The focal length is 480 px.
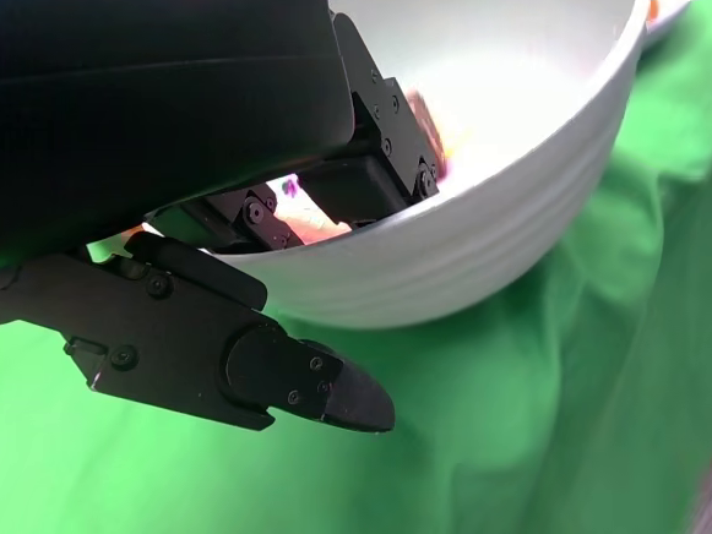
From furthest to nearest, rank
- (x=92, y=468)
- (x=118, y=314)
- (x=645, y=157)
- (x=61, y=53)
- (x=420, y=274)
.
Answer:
(x=645, y=157)
(x=92, y=468)
(x=420, y=274)
(x=118, y=314)
(x=61, y=53)

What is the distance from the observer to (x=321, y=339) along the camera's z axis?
0.221 metres

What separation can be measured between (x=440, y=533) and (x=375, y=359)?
0.238 feet

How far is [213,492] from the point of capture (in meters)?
0.181

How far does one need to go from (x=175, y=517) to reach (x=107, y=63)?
0.169 m

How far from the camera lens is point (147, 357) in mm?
95

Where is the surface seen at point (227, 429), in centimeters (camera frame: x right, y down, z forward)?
(-5.4, 6.8, 20.1)

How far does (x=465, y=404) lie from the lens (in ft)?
0.584

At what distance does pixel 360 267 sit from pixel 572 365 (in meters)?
0.105

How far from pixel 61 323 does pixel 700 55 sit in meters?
0.377

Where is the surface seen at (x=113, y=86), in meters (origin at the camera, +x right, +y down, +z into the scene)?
(-0.034, -0.025, 0.067)

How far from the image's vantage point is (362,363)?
0.675 feet

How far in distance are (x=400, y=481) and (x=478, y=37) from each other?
0.773ft

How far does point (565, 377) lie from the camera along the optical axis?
18.6 centimetres

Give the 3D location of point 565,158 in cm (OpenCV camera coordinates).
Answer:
(5.7, -3.0, 12.9)

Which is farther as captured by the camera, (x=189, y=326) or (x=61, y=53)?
(x=189, y=326)

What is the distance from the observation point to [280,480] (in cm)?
17.6

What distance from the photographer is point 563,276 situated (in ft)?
0.686

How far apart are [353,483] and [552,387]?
8.1cm

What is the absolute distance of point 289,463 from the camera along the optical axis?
0.590 feet

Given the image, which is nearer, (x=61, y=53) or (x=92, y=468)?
(x=61, y=53)

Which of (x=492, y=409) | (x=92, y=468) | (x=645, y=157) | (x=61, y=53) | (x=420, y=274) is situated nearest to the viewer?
(x=61, y=53)

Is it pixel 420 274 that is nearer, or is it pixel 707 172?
pixel 420 274
